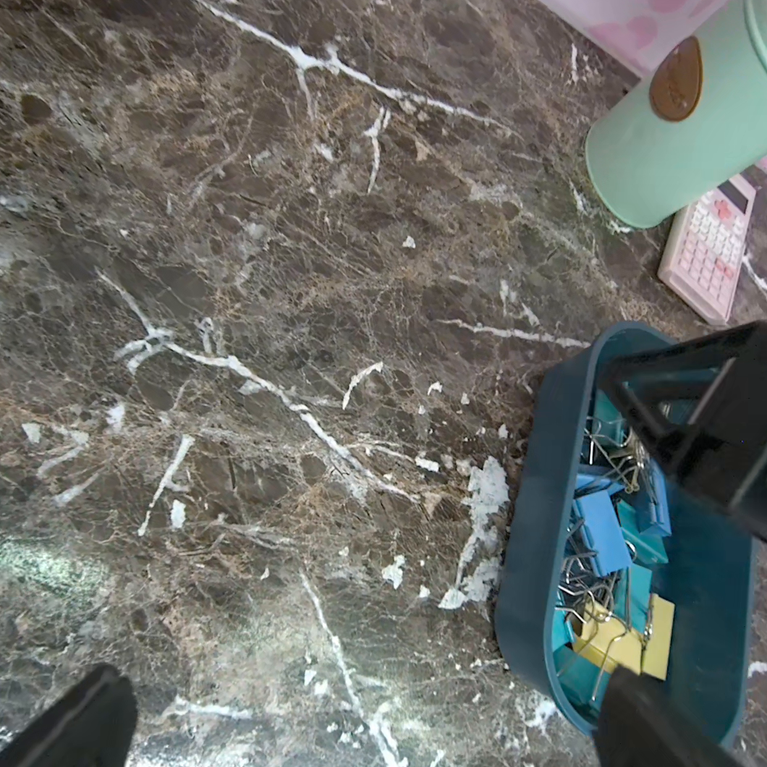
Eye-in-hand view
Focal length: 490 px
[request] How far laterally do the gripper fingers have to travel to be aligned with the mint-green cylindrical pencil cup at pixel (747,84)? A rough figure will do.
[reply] Right 10 in.
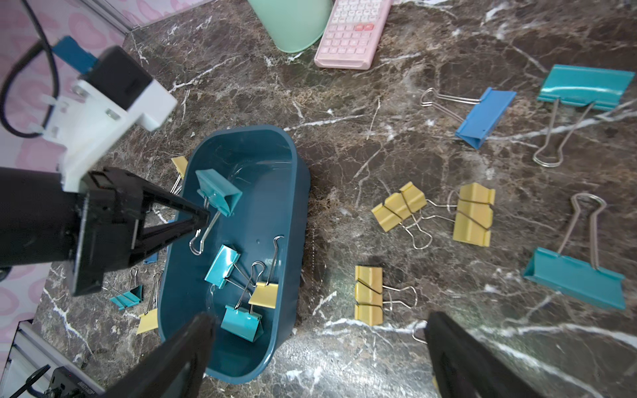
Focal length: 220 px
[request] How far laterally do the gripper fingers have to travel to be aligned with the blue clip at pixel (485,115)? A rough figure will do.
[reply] Right 6 in.
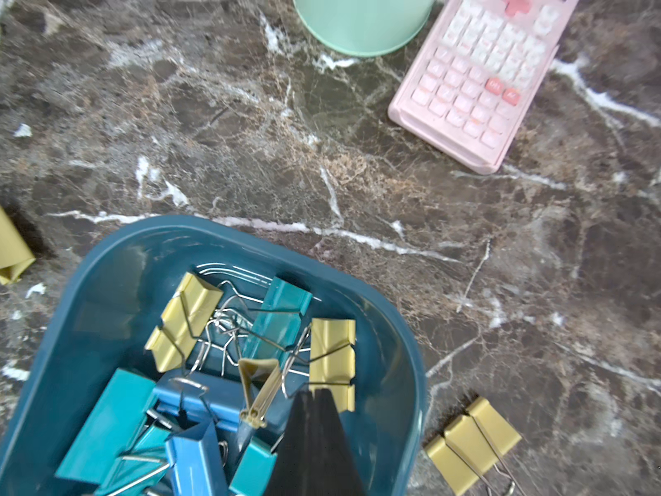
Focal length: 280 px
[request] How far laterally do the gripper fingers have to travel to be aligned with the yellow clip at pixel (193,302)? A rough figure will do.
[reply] Left 3 in.
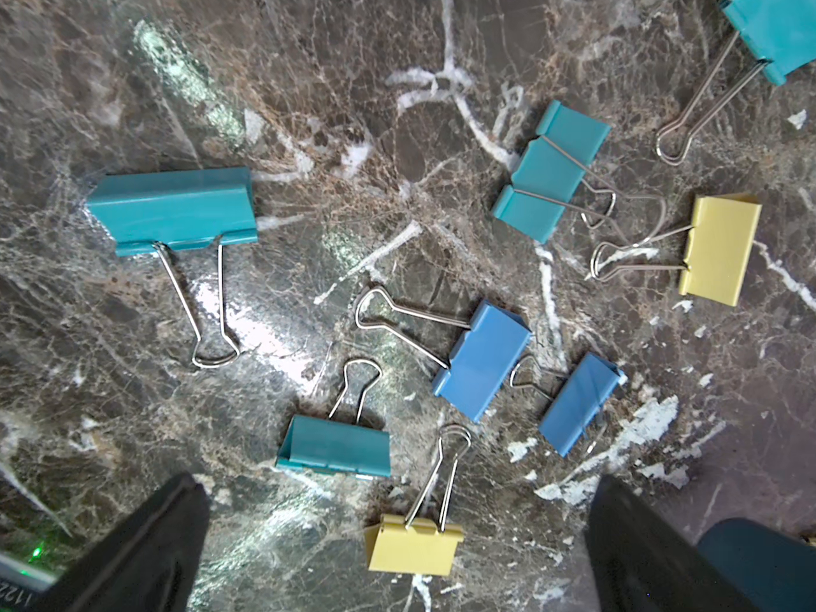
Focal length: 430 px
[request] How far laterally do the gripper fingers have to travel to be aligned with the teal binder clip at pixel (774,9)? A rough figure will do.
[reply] Right 6 in.
